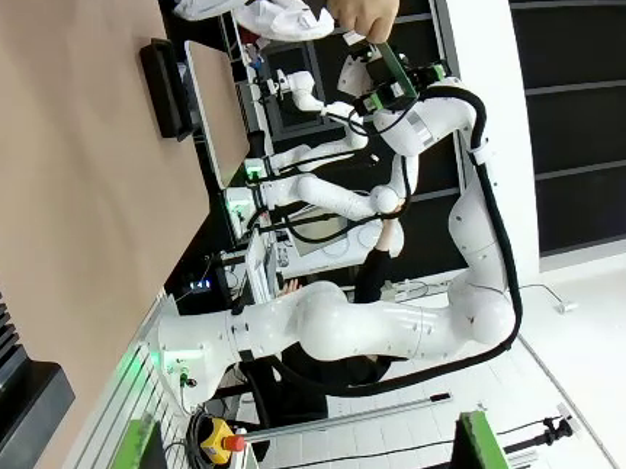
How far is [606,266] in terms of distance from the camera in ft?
16.869

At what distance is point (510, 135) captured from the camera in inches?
189.51

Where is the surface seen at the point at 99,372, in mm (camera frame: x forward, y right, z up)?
(460, -204, -128)

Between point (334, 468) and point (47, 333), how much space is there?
3648 millimetres

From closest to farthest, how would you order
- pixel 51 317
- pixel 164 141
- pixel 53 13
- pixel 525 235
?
pixel 51 317 < pixel 53 13 < pixel 164 141 < pixel 525 235

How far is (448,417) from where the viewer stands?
150.83 inches

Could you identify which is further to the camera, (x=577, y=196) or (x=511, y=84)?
(x=577, y=196)

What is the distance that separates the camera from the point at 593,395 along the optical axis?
348.6cm

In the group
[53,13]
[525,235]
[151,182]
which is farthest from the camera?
[525,235]

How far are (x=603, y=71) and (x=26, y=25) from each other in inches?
224.73

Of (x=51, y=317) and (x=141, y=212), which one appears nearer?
(x=51, y=317)

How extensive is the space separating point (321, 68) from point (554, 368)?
11.109 ft

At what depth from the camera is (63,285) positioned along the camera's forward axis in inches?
17.22

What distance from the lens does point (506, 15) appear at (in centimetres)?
443.9

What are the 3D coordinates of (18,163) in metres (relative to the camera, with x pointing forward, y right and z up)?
(0.397, -0.249, 0.065)

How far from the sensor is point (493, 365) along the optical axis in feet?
13.745

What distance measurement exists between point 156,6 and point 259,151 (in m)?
2.283

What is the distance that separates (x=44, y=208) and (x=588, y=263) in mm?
5876

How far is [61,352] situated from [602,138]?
5.831 meters

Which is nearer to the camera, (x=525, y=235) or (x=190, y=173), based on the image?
(x=190, y=173)

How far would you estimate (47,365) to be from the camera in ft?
1.033

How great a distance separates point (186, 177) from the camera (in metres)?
0.981

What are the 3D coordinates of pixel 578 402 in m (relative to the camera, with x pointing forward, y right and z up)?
(3.467, 2.007, -1.232)
